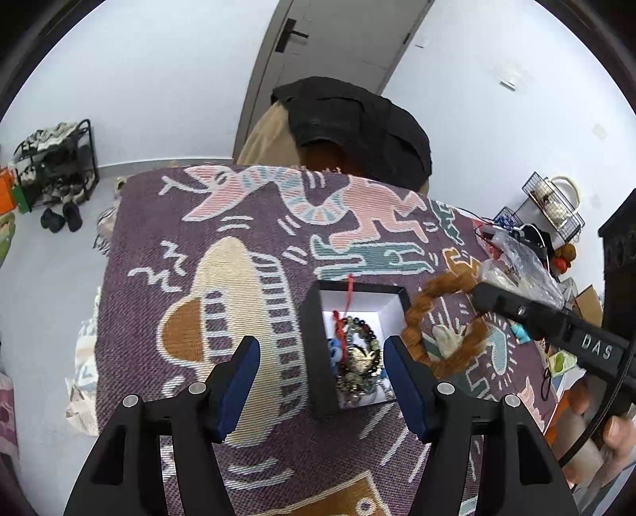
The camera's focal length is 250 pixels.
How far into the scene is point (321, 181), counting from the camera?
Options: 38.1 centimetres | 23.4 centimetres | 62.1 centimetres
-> 38.1 centimetres
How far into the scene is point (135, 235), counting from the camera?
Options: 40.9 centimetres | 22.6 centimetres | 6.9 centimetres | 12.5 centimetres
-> 22.6 centimetres
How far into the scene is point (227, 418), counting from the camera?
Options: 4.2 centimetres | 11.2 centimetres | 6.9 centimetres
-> 6.9 centimetres
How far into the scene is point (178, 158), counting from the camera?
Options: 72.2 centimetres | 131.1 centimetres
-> 131.1 centimetres
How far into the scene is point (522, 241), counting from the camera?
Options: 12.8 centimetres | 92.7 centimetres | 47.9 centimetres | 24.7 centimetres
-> 47.9 centimetres
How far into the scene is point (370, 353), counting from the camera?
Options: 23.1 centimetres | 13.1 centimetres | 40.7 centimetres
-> 23.1 centimetres
